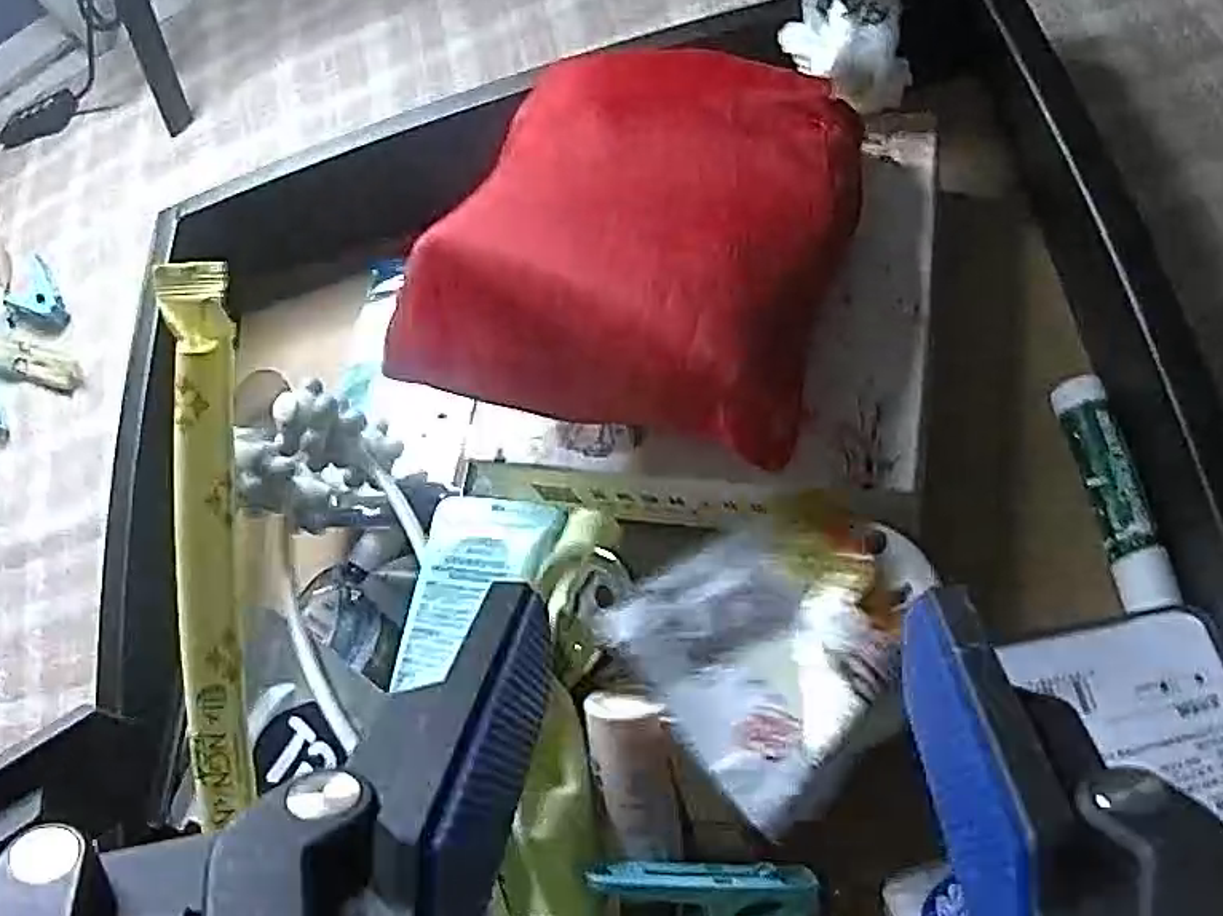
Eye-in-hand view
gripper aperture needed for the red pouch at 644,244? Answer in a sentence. For the red pouch at 644,244, the width is 3.6 inches.
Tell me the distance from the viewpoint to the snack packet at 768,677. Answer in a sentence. Along the camera's viewing axis, the snack packet at 768,677 is 7.8 inches out.
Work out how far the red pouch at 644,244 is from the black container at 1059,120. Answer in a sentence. A string stretched from the red pouch at 644,244 to the black container at 1059,120 would measure 4.9 inches.
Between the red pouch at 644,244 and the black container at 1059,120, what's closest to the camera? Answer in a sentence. The nearer to the camera, of the red pouch at 644,244 and the black container at 1059,120, is the red pouch.
